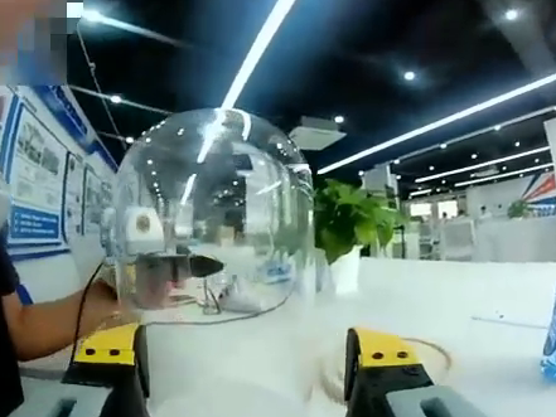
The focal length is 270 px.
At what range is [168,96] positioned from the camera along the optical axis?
10.415ft

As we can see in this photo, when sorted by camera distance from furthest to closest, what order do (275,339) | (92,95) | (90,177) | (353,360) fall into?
(90,177) > (92,95) > (275,339) > (353,360)

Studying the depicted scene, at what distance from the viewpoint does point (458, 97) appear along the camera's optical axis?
9.597 feet

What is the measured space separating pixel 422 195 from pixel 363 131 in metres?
2.209

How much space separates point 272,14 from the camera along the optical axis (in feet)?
5.609

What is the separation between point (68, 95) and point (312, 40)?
2.754 metres

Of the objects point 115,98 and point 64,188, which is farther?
point 115,98

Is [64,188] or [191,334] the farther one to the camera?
[64,188]

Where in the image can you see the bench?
(491,389)

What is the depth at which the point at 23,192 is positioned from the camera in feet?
4.481

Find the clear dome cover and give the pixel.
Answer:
(213, 212)

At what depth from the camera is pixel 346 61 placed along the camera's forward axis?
104.25 inches

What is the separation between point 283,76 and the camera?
2.967 meters

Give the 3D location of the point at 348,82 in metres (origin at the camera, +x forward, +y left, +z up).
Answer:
(3.025, -0.927, 1.570)

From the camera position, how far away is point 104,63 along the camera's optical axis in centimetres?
230.6

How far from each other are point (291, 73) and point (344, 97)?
86.1 cm

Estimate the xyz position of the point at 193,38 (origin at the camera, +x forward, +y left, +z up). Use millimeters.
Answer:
(2220, 817, 1743)

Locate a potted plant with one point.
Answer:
(351, 226)

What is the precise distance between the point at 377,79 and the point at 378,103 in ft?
1.728

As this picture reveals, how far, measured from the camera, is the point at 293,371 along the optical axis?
0.296 m
